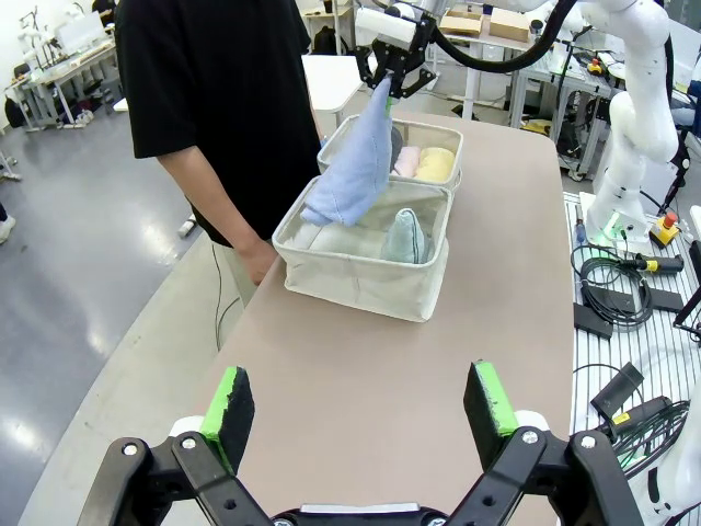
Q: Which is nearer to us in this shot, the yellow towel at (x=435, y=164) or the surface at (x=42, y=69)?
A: yellow towel at (x=435, y=164)
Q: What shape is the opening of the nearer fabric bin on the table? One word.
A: Rectangular
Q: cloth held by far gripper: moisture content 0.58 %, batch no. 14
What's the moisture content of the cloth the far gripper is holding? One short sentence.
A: Its moisture content is 0.58 %.
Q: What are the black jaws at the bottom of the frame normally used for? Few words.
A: gripping and picking up objects
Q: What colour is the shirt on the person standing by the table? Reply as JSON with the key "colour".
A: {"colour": "black"}
